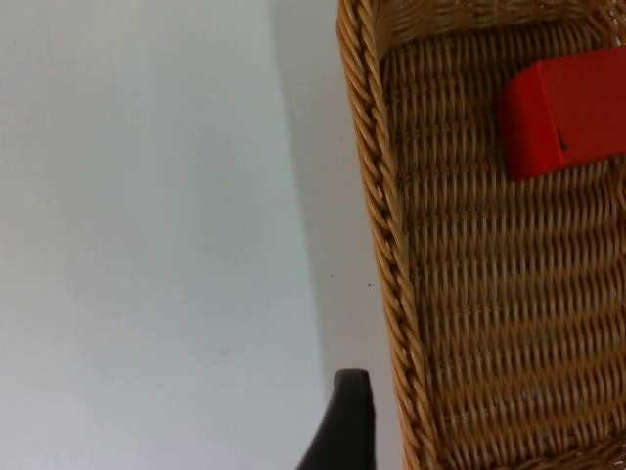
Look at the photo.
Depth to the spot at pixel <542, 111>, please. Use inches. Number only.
11.2
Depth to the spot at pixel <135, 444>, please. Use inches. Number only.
12.4
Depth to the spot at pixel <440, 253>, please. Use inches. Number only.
12.9
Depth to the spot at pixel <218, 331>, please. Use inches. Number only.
12.7
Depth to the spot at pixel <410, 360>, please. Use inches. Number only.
10.6
